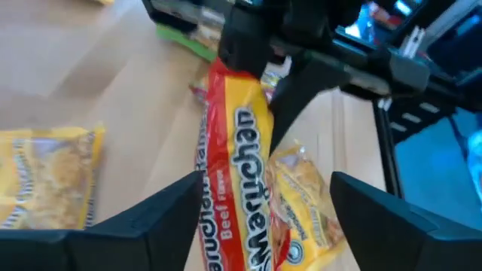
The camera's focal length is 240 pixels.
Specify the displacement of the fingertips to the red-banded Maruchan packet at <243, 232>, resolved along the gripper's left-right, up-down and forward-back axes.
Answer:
1.0cm left; 2.6cm down; 0.3cm back
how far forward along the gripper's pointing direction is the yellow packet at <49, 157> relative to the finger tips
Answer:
10.6cm
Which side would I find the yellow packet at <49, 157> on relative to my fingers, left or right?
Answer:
Left
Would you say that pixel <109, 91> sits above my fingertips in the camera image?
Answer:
Yes
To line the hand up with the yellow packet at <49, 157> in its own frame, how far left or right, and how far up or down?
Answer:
18.9cm left; 3.8cm down
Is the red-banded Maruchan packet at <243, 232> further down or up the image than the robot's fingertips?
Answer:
Down
